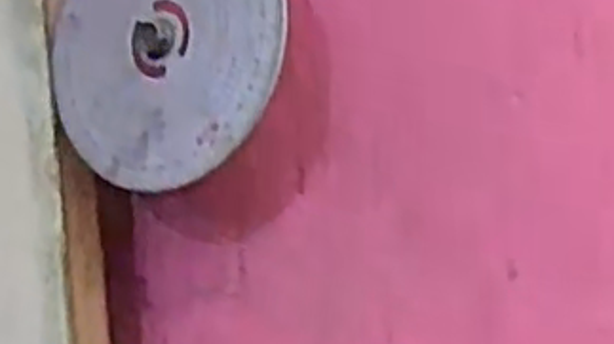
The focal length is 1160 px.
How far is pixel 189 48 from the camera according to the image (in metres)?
0.613

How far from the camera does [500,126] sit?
585 mm

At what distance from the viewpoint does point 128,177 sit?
62.3cm

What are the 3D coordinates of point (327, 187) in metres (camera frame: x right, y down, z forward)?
(0.012, 0.009, 0.653)

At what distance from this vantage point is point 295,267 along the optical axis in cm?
66.5

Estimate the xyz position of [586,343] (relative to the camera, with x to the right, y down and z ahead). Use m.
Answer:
(0.135, 0.083, 0.564)

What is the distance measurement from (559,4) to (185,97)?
7.75 inches

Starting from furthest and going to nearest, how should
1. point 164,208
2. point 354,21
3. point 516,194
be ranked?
1. point 164,208
2. point 354,21
3. point 516,194

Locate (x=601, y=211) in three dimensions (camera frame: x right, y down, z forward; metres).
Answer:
(0.139, 0.019, 0.552)

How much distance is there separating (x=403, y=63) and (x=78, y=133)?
0.187 meters

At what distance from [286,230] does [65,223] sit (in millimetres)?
128

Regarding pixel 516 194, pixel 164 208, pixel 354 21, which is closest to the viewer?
pixel 516 194

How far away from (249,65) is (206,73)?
2.8cm

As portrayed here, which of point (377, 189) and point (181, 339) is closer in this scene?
point (377, 189)

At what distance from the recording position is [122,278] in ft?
2.375

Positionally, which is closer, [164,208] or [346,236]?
[346,236]

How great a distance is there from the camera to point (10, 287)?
0.696m

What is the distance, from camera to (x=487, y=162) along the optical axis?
592 mm

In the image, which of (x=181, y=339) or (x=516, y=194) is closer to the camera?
(x=516, y=194)

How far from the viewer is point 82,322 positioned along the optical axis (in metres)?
0.676

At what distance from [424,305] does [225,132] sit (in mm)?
142

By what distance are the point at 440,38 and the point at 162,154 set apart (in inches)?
6.26

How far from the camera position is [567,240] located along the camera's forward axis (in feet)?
1.856
